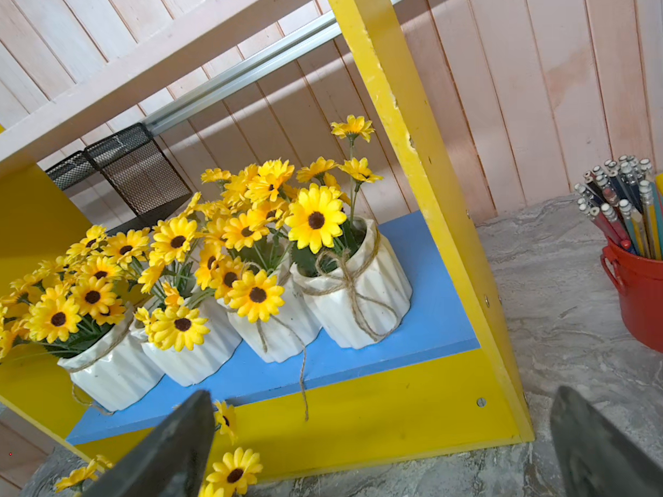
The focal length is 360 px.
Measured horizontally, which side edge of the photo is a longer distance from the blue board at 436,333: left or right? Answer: Left.
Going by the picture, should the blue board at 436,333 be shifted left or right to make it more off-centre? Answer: Right.
